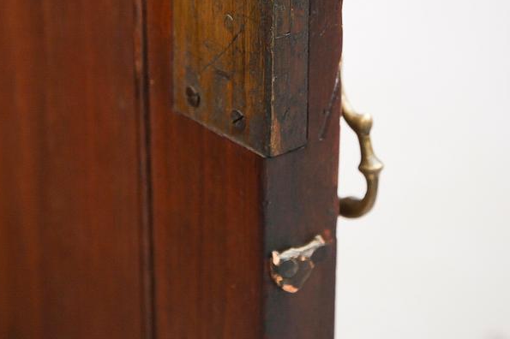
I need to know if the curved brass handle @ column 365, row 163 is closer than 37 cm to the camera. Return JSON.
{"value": false}
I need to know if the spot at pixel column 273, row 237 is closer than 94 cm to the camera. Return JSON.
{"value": true}
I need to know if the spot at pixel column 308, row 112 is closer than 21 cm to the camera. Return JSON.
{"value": false}
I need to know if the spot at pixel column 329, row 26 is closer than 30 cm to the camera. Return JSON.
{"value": false}
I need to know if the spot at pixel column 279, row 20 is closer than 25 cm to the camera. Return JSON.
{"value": false}
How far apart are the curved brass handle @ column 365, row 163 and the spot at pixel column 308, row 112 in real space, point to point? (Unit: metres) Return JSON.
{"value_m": 0.053}
